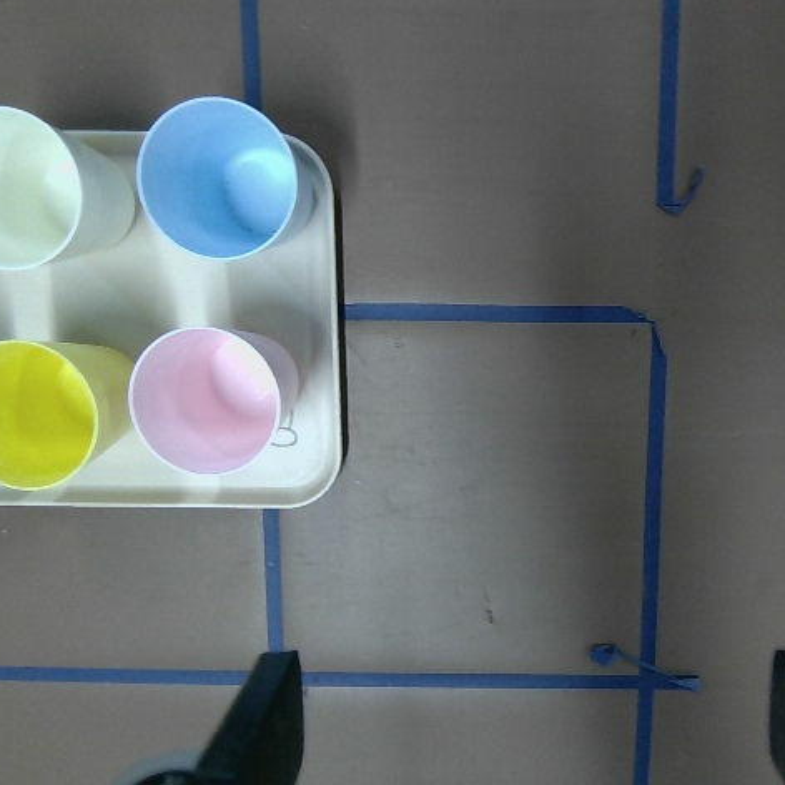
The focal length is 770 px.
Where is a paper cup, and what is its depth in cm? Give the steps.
Position in the image: (37, 406)
Edges: (35, 488), (41, 344)
Span in pixels = √((41 − 35)² + (488 − 344)²) = 144 px
Actual span ≈ 8.0 cm
Depth = focal length × actual span ÷ span in pixels = 770 × 8.0 ÷ 144 = 42.8 cm
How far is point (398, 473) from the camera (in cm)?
48.1
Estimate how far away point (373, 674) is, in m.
0.50
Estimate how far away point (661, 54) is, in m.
0.44
